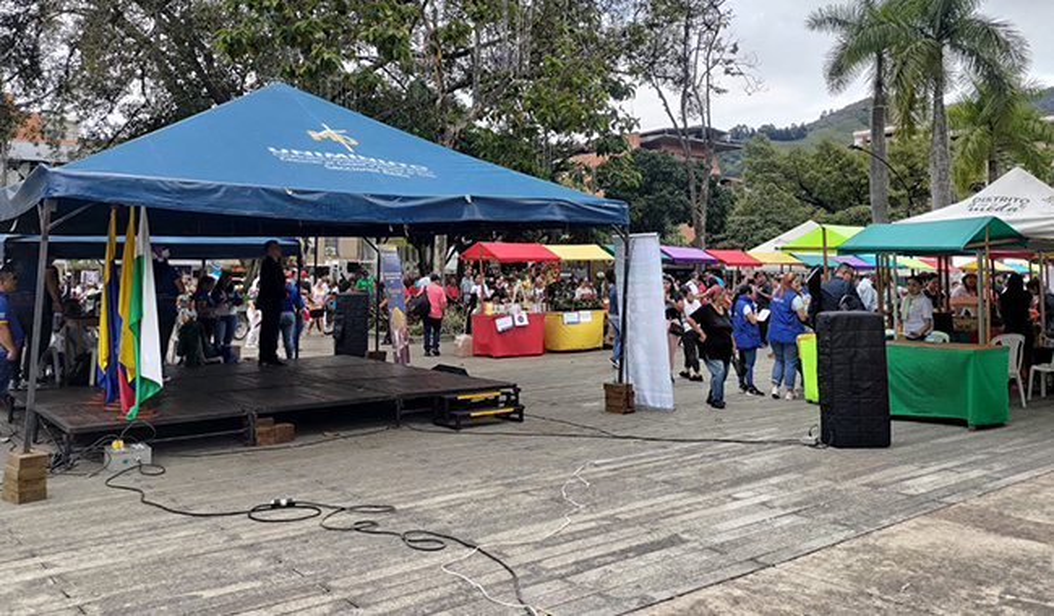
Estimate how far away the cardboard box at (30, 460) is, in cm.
590.6
